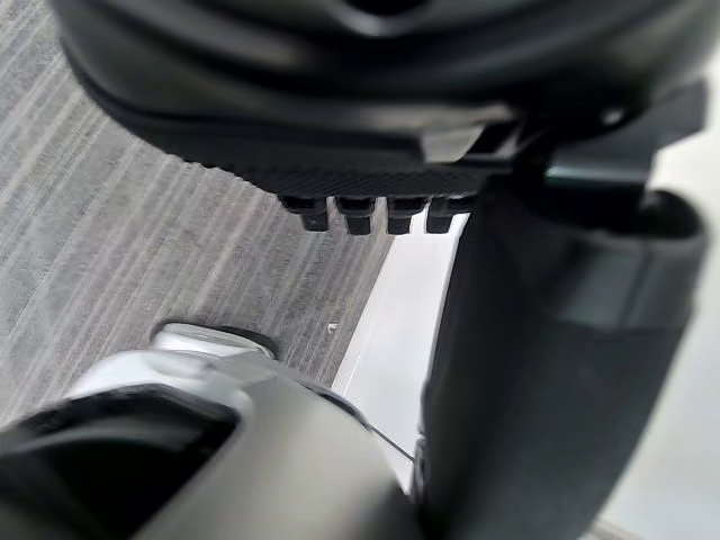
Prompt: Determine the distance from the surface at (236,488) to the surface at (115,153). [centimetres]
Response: About 66.6 cm apart.

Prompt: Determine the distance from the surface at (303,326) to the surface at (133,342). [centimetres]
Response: About 26.2 cm apart.

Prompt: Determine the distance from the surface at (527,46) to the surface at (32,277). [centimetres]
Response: About 69.8 cm apart.

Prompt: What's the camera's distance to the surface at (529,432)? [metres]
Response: Looks like 0.044 m.

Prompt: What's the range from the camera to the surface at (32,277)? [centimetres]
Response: The camera is 49.6 cm from the surface at (32,277).

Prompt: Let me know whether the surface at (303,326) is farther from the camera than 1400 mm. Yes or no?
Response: no

